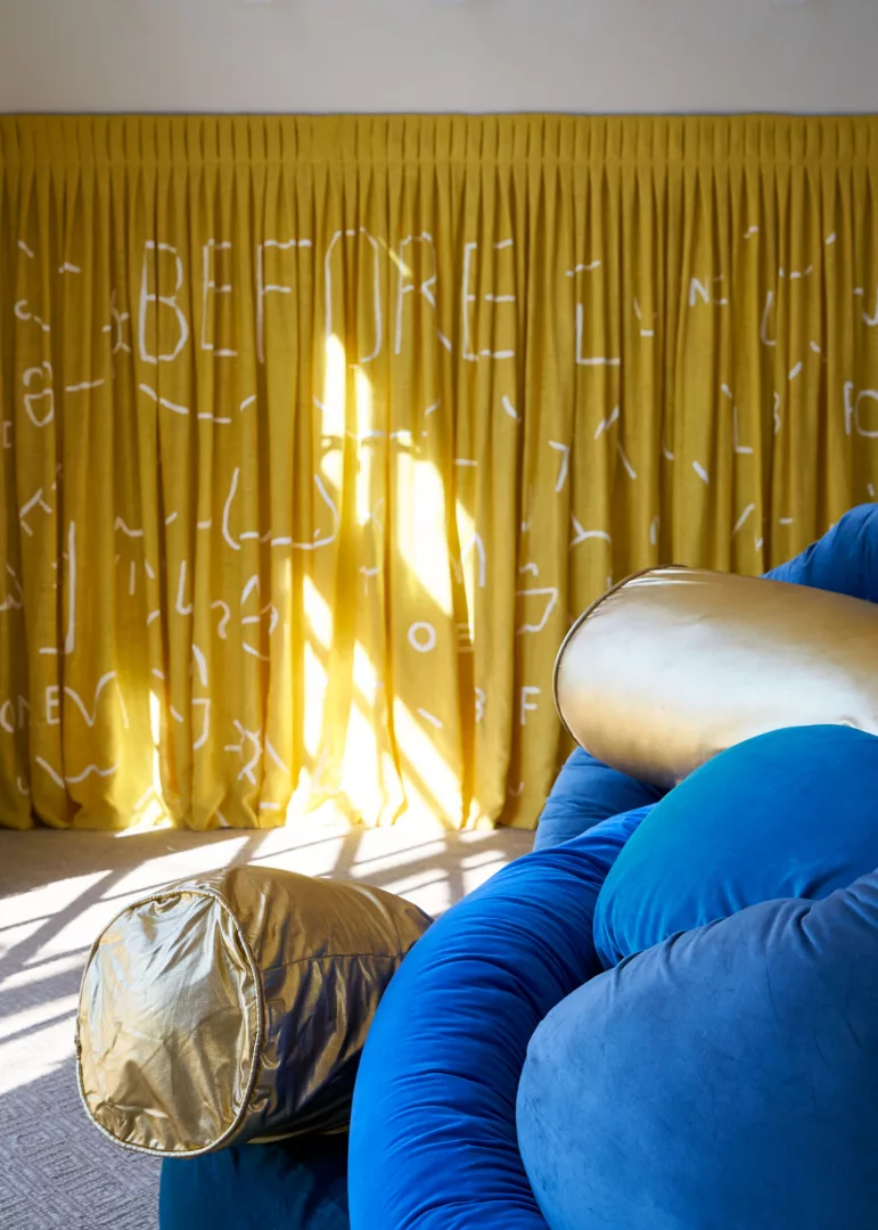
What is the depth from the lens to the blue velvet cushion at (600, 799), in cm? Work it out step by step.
Opposite edges: (585, 751), (536, 851)
True size across the view ≈ 15.4 cm
Size in pixels = √((585 - 536)² + (851 - 751)²) = 111 px
Focal length ≈ 1060 px
Depth = focal length × true size / size in pixels = 1060 × 15.4 / 111 = 147.1 cm
